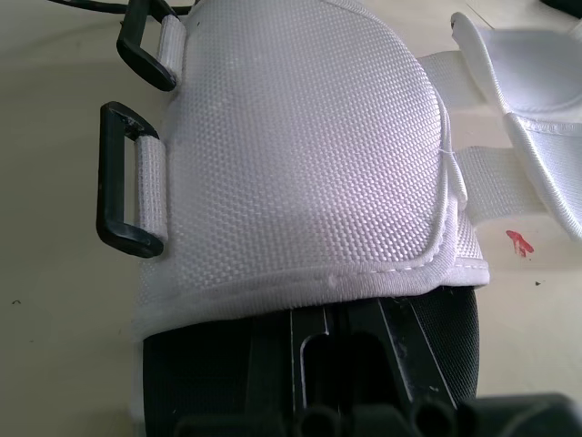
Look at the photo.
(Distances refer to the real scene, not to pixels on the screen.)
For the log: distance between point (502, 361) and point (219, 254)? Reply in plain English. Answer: approx 0.096 metres
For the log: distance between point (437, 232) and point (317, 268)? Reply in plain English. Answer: approx 0.032 metres
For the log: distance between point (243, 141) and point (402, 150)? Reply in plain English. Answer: approx 0.037 metres
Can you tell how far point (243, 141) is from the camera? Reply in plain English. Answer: Depth: 0.080 metres.
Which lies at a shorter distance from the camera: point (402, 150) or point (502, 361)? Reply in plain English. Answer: Point (402, 150) is the nearer one.
